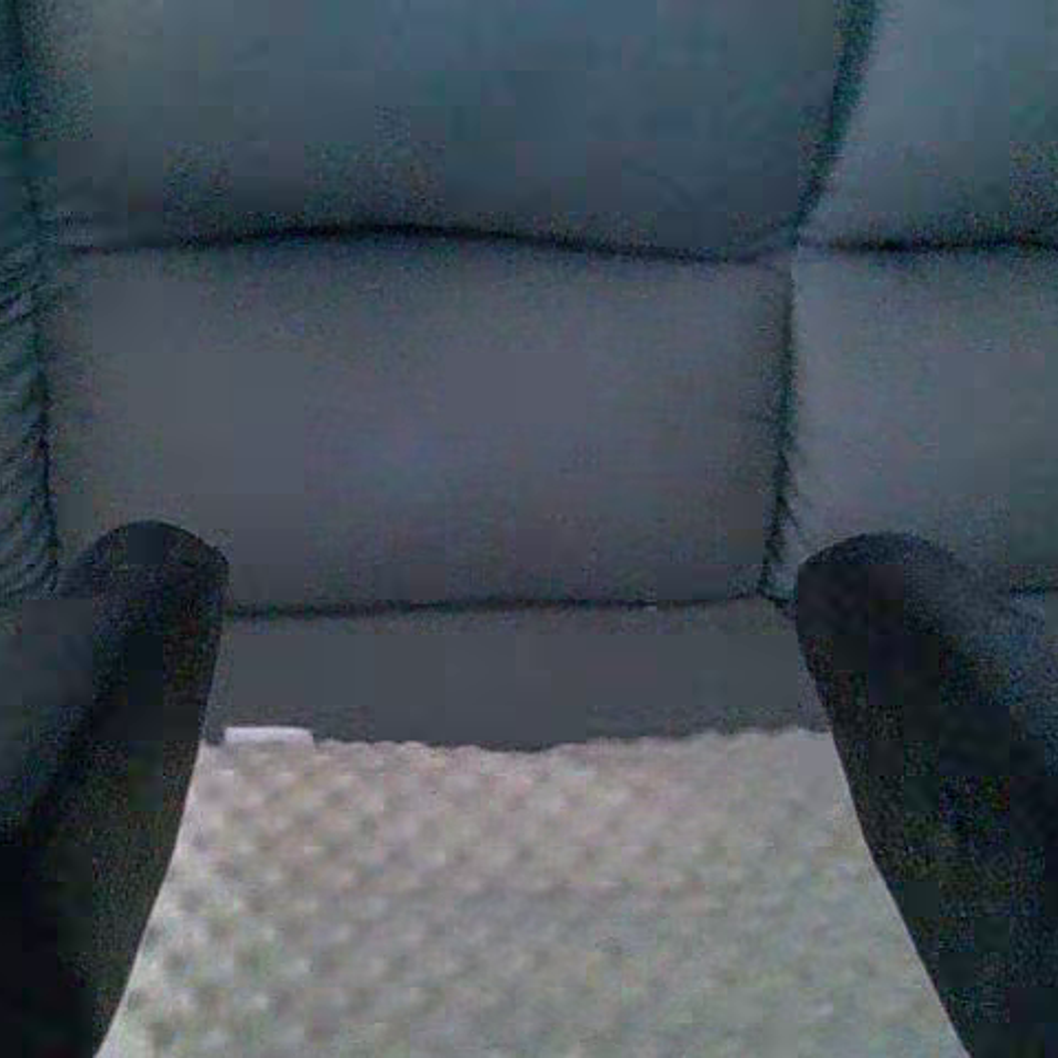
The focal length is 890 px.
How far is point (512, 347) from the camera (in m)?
0.59
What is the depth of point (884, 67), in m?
0.57
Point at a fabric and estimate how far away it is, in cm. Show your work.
Position in the image: (393, 419)
Endpoints: (51, 427), (776, 416)
Size in pixels = √((776 − 51)² + (427 − 416)²) = 725 px
Physical size ≈ 49.6 cm
Distance from the camera = focal length × physical size / size in pixels = 890 × 49.6 / 725 = 60.9 cm
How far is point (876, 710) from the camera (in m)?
0.09
